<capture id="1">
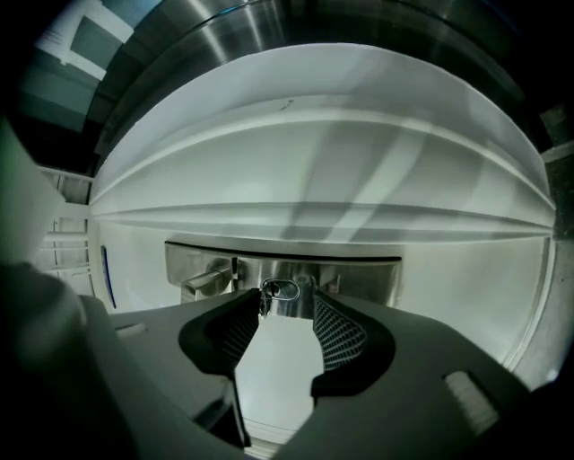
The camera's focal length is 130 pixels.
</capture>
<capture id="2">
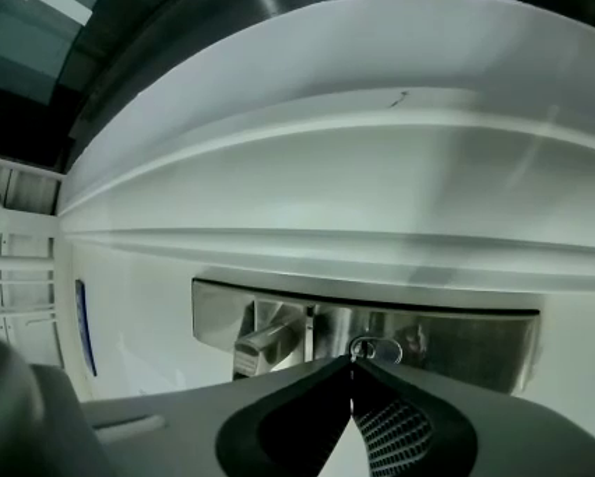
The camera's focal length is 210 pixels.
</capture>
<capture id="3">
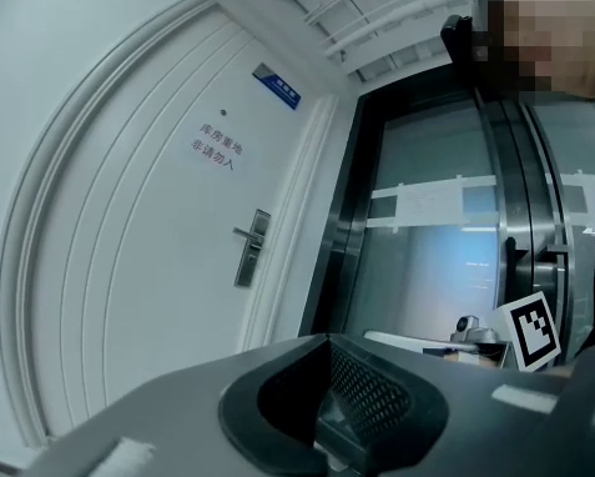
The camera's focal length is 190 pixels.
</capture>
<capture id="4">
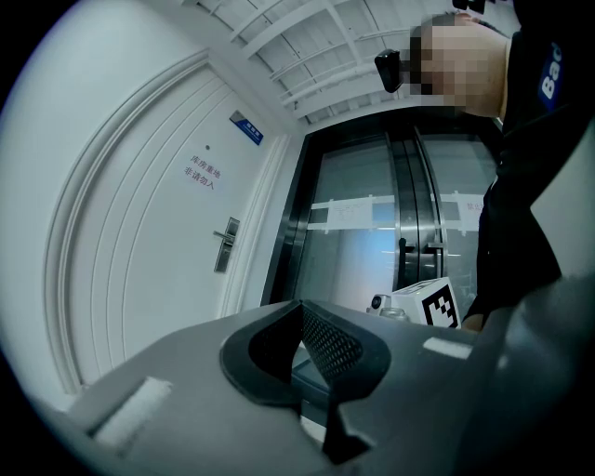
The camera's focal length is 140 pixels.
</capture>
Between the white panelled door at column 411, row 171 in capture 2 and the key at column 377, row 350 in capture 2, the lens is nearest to the white panelled door.
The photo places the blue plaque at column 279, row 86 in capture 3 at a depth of 87.2 cm.
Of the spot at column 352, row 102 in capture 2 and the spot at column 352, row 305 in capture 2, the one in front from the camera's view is the spot at column 352, row 102 in capture 2.
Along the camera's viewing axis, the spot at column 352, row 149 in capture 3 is 113.7 cm out.
